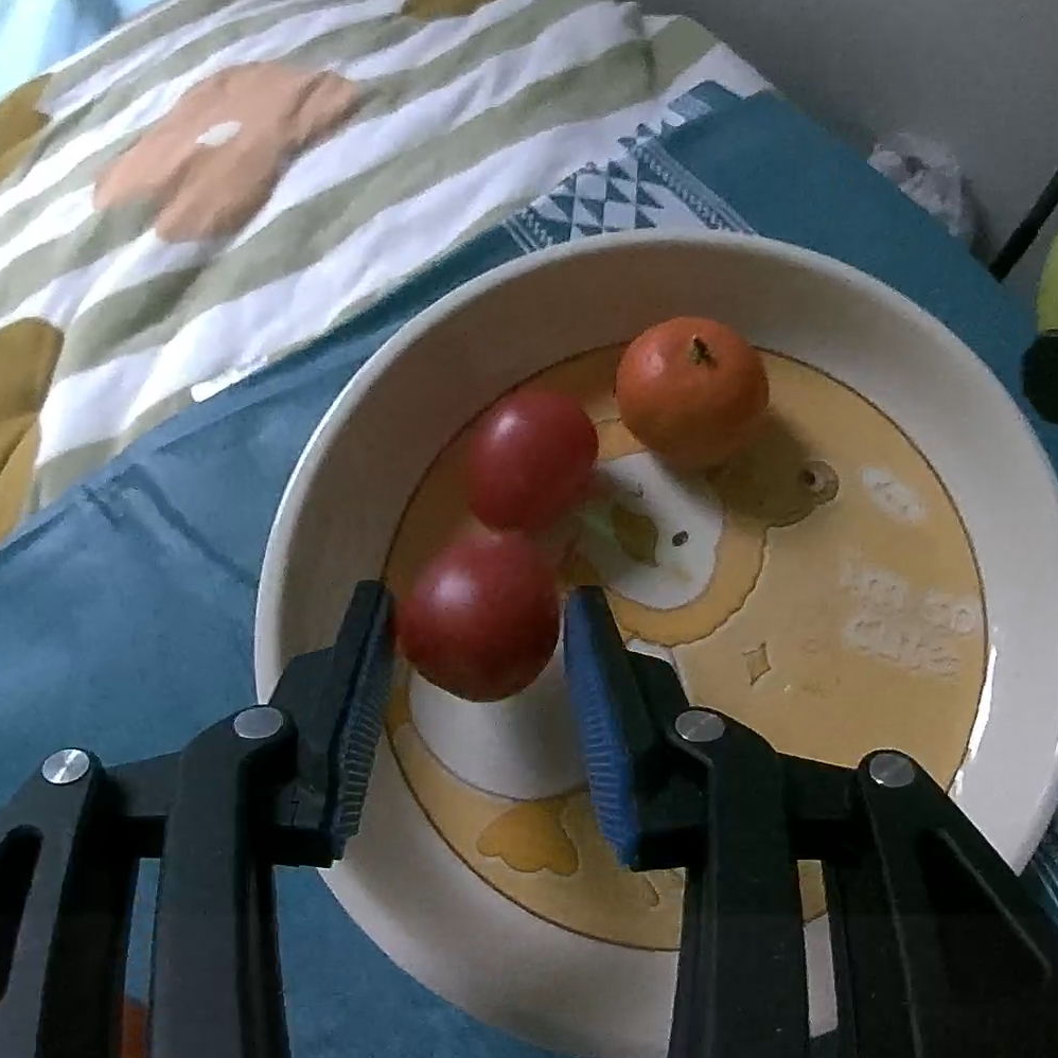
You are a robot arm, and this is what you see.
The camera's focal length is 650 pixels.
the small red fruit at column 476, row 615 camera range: 0.102 meters
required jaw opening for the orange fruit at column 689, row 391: 0.038 meters
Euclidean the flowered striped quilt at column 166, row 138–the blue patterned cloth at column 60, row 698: 0.623 meters
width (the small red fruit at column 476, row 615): 0.030 meters
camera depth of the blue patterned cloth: 0.156 meters
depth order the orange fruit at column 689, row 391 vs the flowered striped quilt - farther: The flowered striped quilt
